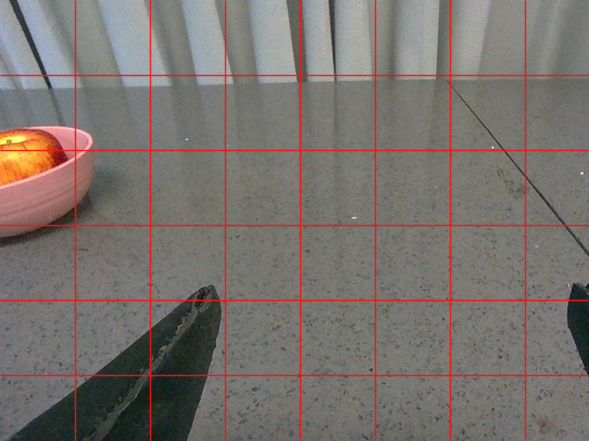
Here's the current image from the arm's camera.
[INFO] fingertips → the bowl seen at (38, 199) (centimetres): 31.8
